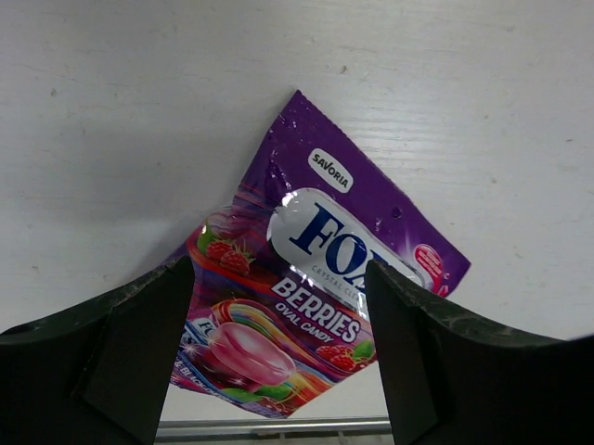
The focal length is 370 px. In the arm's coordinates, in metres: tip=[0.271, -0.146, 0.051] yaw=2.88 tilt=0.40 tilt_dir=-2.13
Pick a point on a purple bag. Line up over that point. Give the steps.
Purple bag: at (325, 269)
Spot straight below the gripper: (275, 260)
Gap right in the image ≈ 0.022 m
Gap up in the image ≈ -0.008 m
Image right, in the arm's axes = (cos(yaw), sin(yaw)) = (cos(2.88), sin(2.88)) = (-0.966, 0.259)
Image up, in the arm's axes = (-sin(yaw), cos(yaw)) = (-0.259, -0.966)
Move = gap right * image right + gap up * image up = 0.022 * (-0.966, 0.259) + (-0.008) * (-0.259, -0.966) = (-0.019, 0.013) m
New position = tip + move = (0.271, -0.146) + (-0.019, 0.013) = (0.252, -0.133) m
Distance to move = sqrt((-0.019)^2 + 0.013^2) = 0.023 m
Lined up before moving (within 0.02 m)? 0.023 >= 0.02, so no
